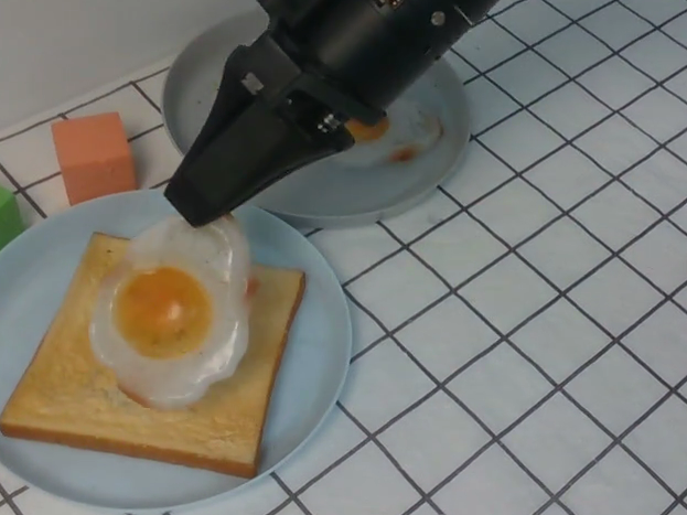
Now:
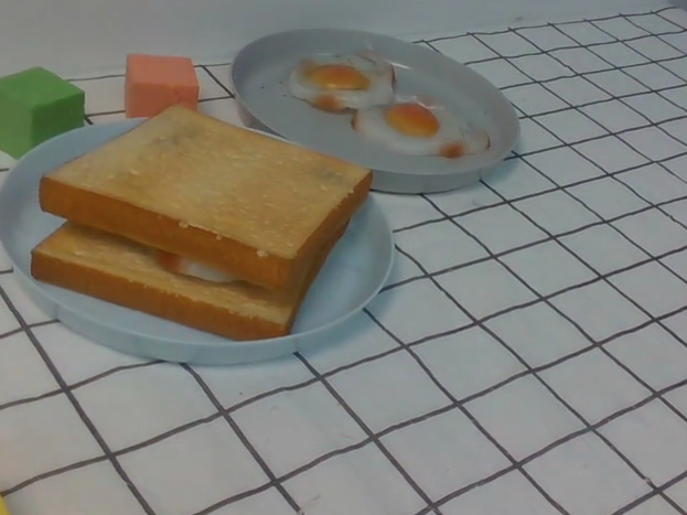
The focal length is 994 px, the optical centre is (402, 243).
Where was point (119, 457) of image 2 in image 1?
out of view
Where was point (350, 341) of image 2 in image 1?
[319, 442]
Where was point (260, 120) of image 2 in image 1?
hidden
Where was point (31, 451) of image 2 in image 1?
out of view
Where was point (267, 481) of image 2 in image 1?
out of view
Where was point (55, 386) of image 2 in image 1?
out of view
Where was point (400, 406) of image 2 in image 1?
out of view
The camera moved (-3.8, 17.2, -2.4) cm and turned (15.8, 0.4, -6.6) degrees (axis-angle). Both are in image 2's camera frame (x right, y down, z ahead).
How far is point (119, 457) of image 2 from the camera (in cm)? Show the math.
Match in image 1: out of view, so can't triangulate
Depth ≈ 37.3 cm
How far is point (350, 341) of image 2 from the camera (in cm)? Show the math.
Match in image 1: (319, 442)
Lens distortion: small
With the camera's turn undone = (319, 442) rotated by (-15.8, -0.4, 6.6) degrees = (262, 739)
Disparity in y = 739 - 341 = 398 px
Pixels from centre = 739 - 243 = 496 px
Depth = (focal length * move down - pixels from centre * move ahead) / disparity = (994 * 17.2 - 496 * (-2.4)) / 398 = (17096.8 - (-1190.4)) / 398 = 18287.2 / 398 = 45.9 cm
